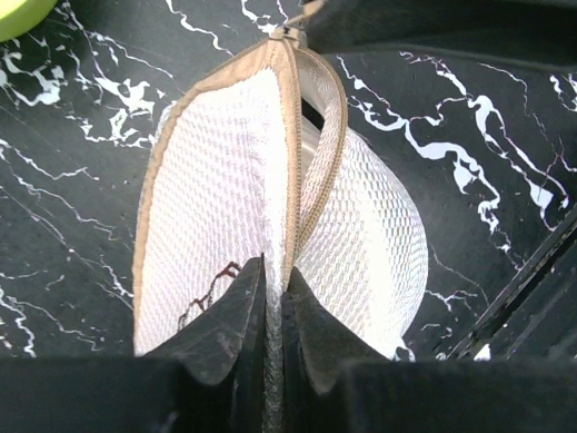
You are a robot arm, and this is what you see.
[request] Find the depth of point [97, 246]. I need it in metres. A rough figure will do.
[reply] 0.30 metres
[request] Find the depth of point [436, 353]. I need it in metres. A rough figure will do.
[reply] 0.34 metres
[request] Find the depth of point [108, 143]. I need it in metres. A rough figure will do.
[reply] 0.30 metres
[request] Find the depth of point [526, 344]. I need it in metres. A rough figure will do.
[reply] 0.35 metres
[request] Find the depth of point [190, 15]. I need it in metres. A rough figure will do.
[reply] 0.31 metres
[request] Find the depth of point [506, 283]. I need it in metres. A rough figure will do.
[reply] 0.35 metres
